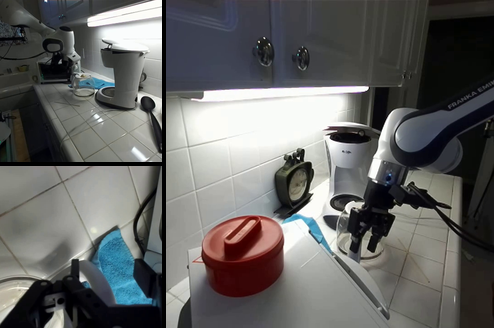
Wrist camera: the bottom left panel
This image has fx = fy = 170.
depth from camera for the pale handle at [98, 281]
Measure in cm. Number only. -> 17.6
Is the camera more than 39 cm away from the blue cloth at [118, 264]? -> No.
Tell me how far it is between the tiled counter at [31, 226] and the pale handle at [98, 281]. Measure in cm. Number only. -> 11.8
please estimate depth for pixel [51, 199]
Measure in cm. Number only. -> 22.6
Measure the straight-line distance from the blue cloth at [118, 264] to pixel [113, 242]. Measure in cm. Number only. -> 4.4
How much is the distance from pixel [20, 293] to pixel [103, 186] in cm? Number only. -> 20.4
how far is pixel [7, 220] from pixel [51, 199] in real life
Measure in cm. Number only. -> 6.4
